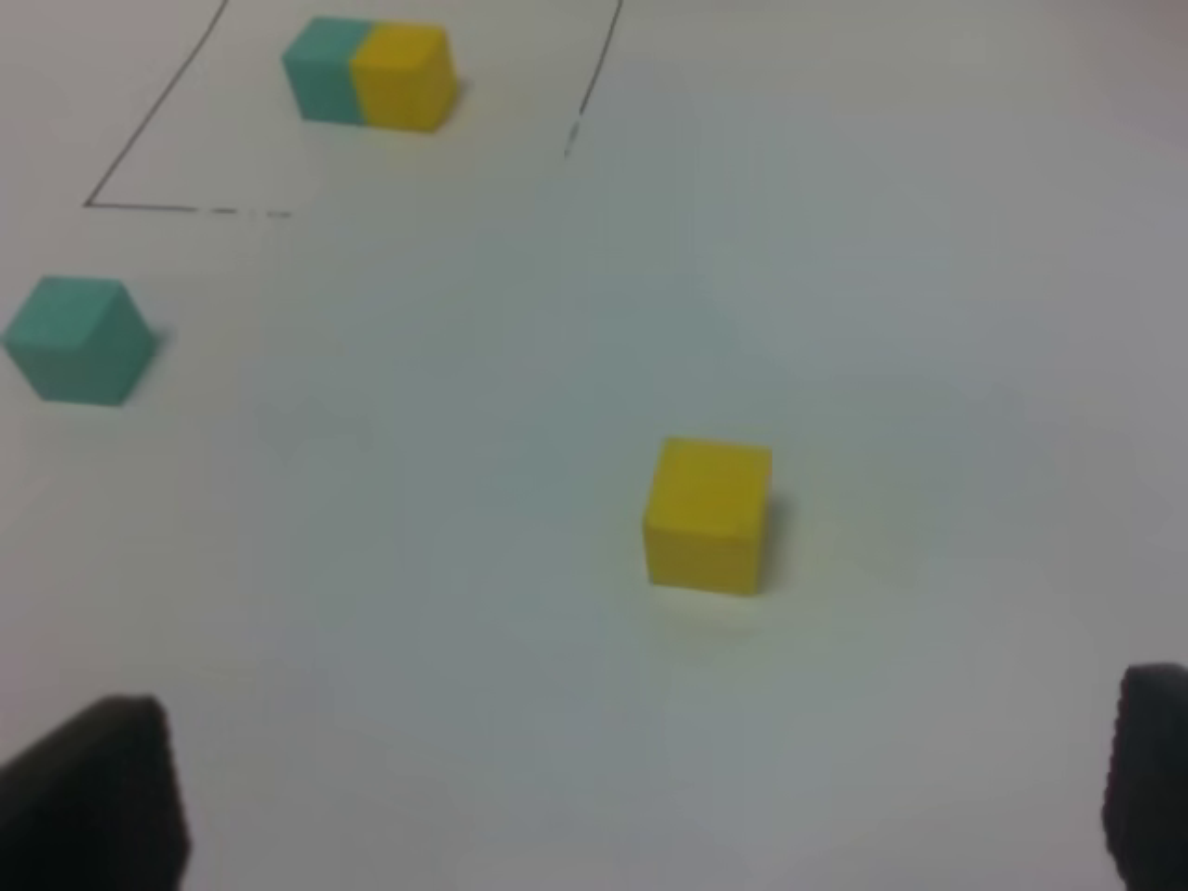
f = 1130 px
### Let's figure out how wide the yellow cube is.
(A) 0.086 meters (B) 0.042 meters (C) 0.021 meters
B

